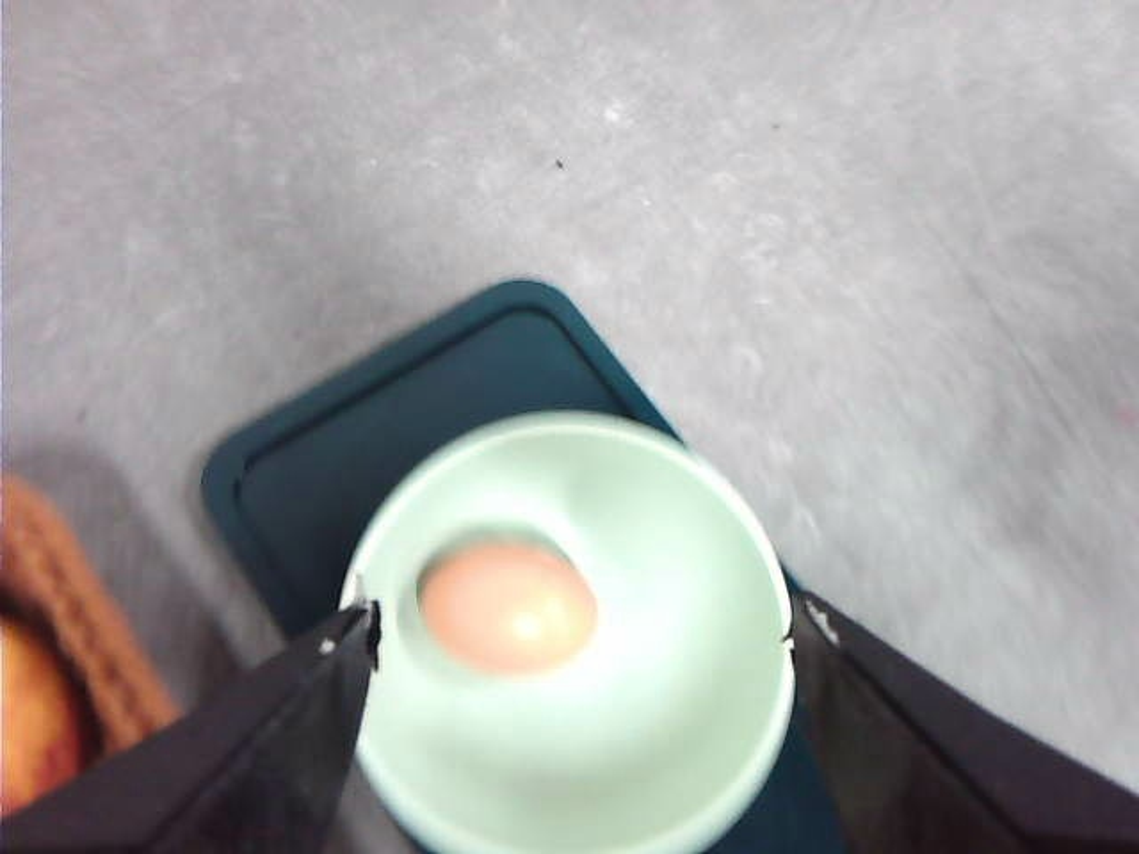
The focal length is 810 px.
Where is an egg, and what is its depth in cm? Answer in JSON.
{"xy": [508, 605], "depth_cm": 28.1}
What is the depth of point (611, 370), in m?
0.329
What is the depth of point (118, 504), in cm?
29.9
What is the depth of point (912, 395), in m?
0.346
